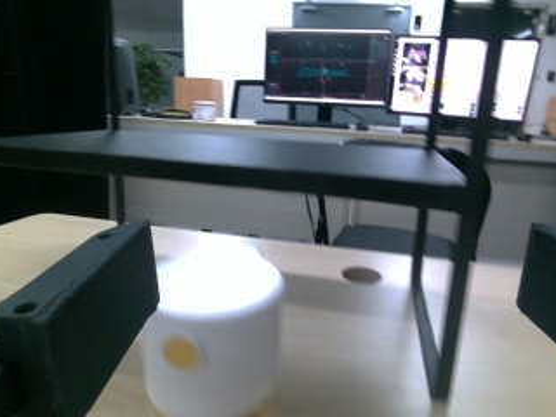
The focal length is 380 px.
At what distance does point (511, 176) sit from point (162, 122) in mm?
1478

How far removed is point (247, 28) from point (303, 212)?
275.0cm

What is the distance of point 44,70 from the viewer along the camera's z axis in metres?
1.39

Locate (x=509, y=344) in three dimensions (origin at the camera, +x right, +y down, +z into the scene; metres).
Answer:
(0.226, 0.133, 0.353)

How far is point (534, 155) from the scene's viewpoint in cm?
137.6

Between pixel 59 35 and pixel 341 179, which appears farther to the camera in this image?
pixel 59 35

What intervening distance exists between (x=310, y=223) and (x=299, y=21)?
2.25 meters

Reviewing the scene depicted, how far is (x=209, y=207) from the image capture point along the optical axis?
1.77 meters

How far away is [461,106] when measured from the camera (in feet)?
5.53

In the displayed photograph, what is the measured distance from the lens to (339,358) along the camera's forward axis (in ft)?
1.09

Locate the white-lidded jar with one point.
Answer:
[211, 336]

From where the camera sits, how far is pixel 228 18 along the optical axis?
3750mm

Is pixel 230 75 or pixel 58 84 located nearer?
pixel 58 84

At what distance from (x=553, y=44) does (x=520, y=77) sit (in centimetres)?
187.5

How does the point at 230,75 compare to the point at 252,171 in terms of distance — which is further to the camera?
the point at 230,75

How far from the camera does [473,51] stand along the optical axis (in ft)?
5.30

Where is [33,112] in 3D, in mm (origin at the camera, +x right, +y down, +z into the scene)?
(-871, -345, 1401)

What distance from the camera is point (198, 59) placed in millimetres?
3988
